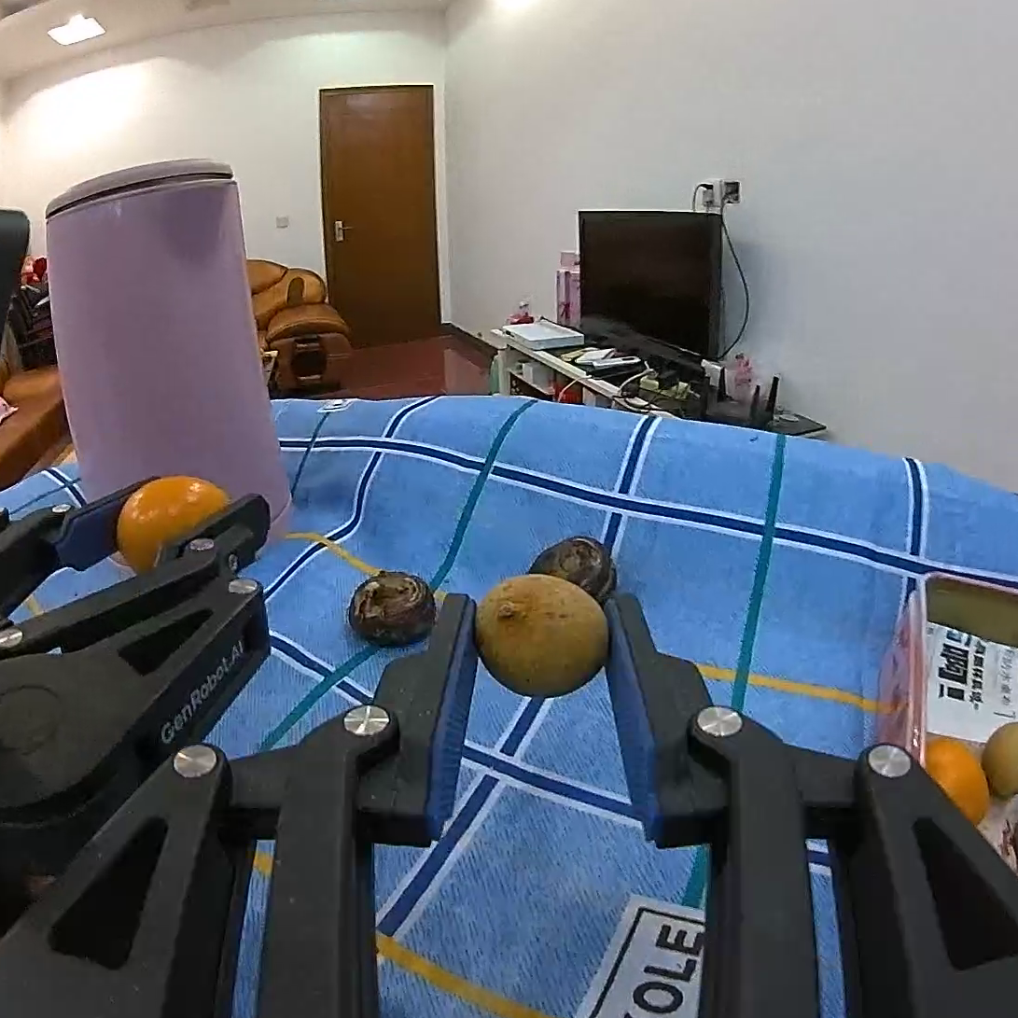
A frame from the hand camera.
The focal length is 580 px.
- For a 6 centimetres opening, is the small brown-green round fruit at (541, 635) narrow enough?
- Yes
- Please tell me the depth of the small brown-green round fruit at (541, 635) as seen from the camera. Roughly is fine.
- About 10 centimetres from the camera.
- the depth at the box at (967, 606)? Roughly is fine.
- It's roughly 20 centimetres from the lens.
